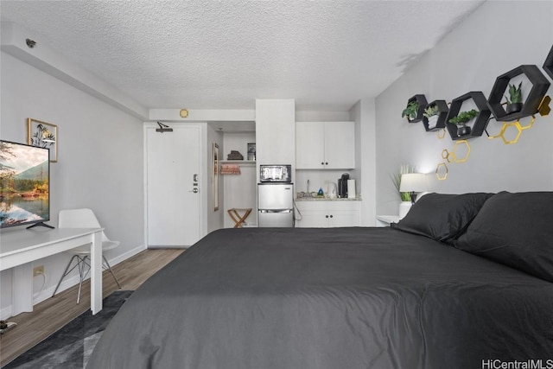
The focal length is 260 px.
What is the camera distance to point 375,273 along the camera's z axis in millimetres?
1092

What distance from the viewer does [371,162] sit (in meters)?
4.12

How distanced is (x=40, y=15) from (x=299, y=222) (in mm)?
3645

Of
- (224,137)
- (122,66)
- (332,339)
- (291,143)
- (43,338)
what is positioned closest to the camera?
(332,339)

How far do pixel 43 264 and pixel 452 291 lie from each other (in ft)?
11.0

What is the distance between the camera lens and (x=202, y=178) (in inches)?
188

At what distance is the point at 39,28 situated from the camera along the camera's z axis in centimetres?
220

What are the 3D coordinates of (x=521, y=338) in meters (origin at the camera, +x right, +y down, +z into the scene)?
(0.85, 0.53, 0.89)

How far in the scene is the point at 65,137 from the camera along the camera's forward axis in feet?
9.32

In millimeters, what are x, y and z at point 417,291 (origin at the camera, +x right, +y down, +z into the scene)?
(518, 393, 942)

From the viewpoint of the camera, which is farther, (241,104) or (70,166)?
(241,104)

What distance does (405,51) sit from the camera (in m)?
2.64

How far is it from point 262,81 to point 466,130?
2.34 metres

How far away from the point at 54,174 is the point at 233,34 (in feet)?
7.70

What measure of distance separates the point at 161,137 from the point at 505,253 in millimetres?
4886

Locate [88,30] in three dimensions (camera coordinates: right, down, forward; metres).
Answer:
(-1.64, -1.34, 2.24)

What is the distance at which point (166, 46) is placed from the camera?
2488 mm

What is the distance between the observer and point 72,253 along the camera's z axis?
8.64ft

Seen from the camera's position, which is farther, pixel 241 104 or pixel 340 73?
pixel 241 104

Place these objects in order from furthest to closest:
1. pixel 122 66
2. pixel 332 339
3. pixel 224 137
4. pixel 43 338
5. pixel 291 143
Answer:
1. pixel 224 137
2. pixel 291 143
3. pixel 122 66
4. pixel 43 338
5. pixel 332 339

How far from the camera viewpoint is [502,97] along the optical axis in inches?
68.6

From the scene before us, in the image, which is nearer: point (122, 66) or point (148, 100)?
point (122, 66)

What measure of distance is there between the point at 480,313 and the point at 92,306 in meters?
2.71
